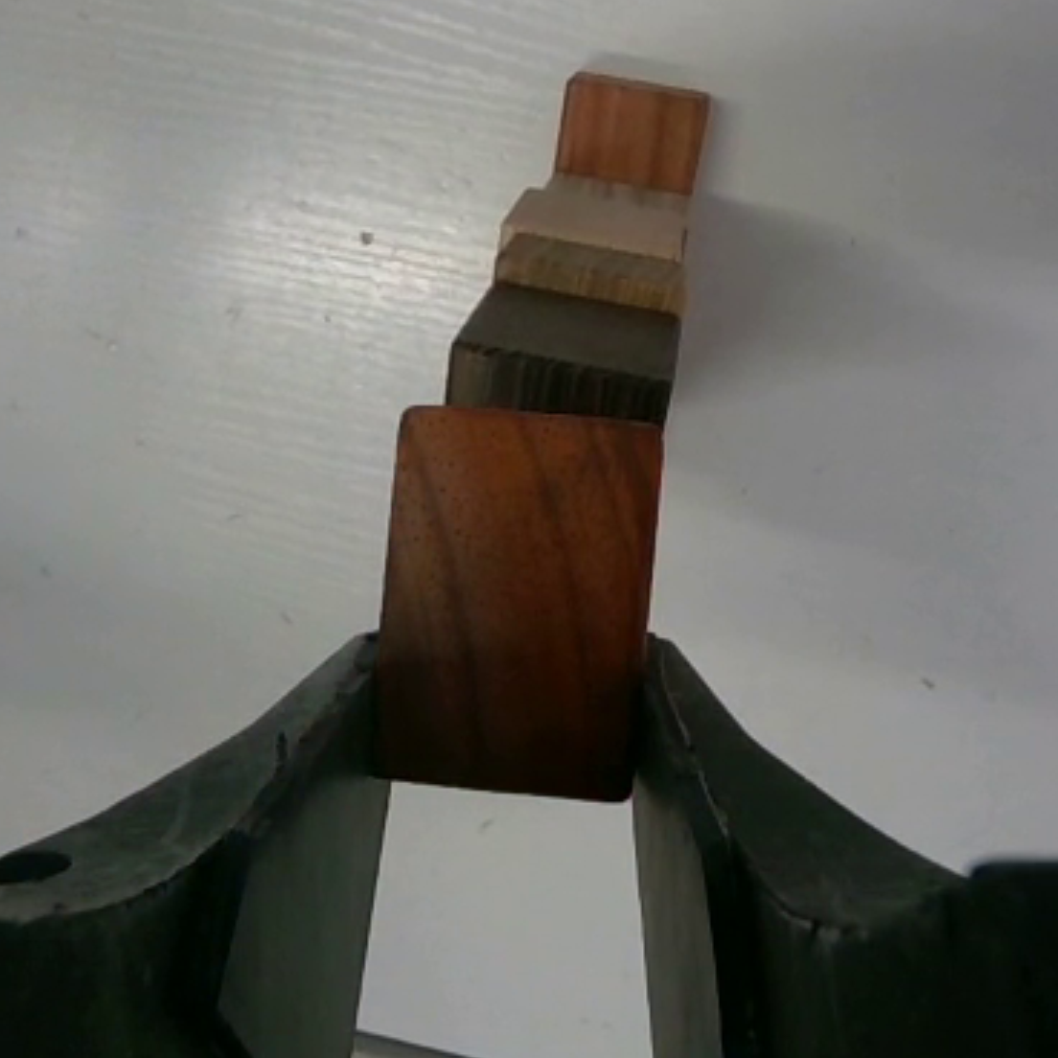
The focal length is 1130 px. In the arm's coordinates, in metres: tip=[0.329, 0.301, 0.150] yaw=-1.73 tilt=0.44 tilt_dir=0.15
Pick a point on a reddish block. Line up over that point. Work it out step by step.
Reddish block: at (633, 130)
Spot straight below the gripper: (511, 662)
Error right in the picture ≈ 0.004 m
Error up in the picture ≈ 0.052 m
Picture right, in the arm's axes = (cos(yaw), sin(yaw)) = (cos(-1.73), sin(-1.73)) = (-0.159, -0.987)
Picture up, in the arm's axes = (-sin(yaw), cos(yaw)) = (0.987, -0.159)
Move = error right * picture right + error up * picture up = 0.004 * (-0.159, -0.987) + 0.052 * (0.987, -0.159) = (0.051, -0.012) m
Target = tip + move = (0.329, 0.301) + (0.051, -0.012) = (0.380, 0.289) m
Distance to move = sqrt(0.051^2 + (-0.012)^2) = 0.052 m
Lined up before moving (within 0.02 m)? 0.052 >= 0.02, so no
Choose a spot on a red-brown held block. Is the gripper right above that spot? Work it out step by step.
Red-brown held block: at (524, 593)
Spot straight below the gripper: (511, 662)
Error right in the picture ≈ 0.005 m
Error up in the picture ≈ 0.019 m
Picture right, in the arm's axes = (cos(yaw), sin(yaw)) = (cos(-1.73), sin(-1.73)) = (-0.159, -0.987)
Picture up, in the arm's axes = (-sin(yaw), cos(yaw)) = (0.987, -0.159)
Move = error right * picture right + error up * picture up = 0.005 * (-0.159, -0.987) + 0.019 * (0.987, -0.159) = (0.018, -0.008) m
Target = tip + move = (0.329, 0.301) + (0.018, -0.008) = (0.347, 0.293) m
Distance to move = sqrt(0.018^2 + (-0.008)^2) = 0.01970 m
Lined up (within 0.02 m)? 0.01970 < 0.02, so yes
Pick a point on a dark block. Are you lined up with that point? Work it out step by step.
Dark block: at (567, 357)
Spot straight below the gripper: (511, 662)
Error right in the picture ≈ 0.005 m
Error up in the picture ≈ 0.036 m
Picture right, in the arm's axes = (cos(yaw), sin(yaw)) = (cos(-1.73), sin(-1.73)) = (-0.159, -0.987)
Picture up, in the arm's axes = (-sin(yaw), cos(yaw)) = (0.987, -0.159)
Move = error right * picture right + error up * picture up = 0.005 * (-0.159, -0.987) + 0.036 * (0.987, -0.159) = (0.035, -0.011) m
Target = tip + move = (0.329, 0.301) + (0.035, -0.011) = (0.364, 0.290) m
Distance to move = sqrt(0.035^2 + (-0.011)^2) = 0.037 m
Lined up (within 0.02 m)? 0.037 >= 0.02, so no
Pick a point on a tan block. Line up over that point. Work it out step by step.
Tan block: at (599, 234)
Spot straight below the gripper: (511, 662)
Error right in the picture ≈ 0.003 m
Error up in the picture ≈ 0.042 m
Picture right, in the arm's axes = (cos(yaw), sin(yaw)) = (cos(-1.73), sin(-1.73)) = (-0.159, -0.987)
Picture up, in the arm's axes = (-sin(yaw), cos(yaw)) = (0.987, -0.159)
Move = error right * picture right + error up * picture up = 0.003 * (-0.159, -0.987) + 0.042 * (0.987, -0.159) = (0.041, -0.010) m
Target = tip + move = (0.329, 0.301) + (0.041, -0.010) = (0.370, 0.291) m
Distance to move = sqrt(0.041^2 + (-0.010)^2) = 0.042 m
Lined up before moving (within 0.02 m)? 0.042 >= 0.02, so no
